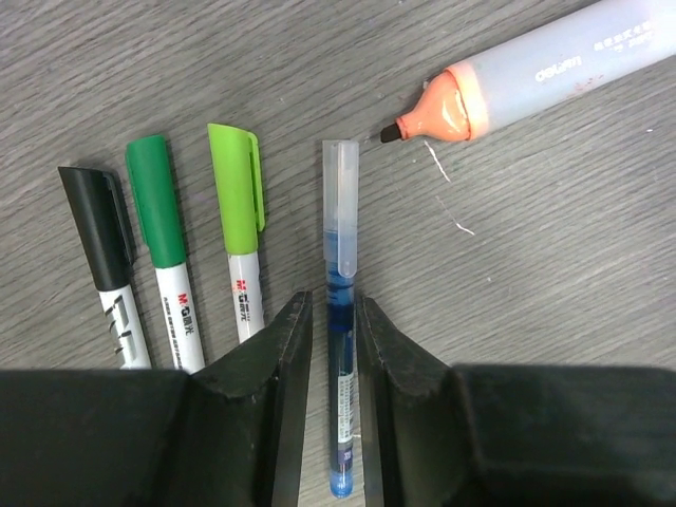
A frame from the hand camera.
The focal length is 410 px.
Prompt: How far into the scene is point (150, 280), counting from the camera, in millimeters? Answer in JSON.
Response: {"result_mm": 147}

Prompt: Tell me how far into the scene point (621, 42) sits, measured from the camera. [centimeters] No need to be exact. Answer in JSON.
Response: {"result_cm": 12}

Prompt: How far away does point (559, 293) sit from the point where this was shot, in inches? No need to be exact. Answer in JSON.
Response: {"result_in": 6}

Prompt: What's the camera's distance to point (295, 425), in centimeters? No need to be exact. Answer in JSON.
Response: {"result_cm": 10}

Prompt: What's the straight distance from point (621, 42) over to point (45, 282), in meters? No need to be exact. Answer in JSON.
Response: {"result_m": 0.20}

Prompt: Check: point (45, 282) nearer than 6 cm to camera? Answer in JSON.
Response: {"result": false}

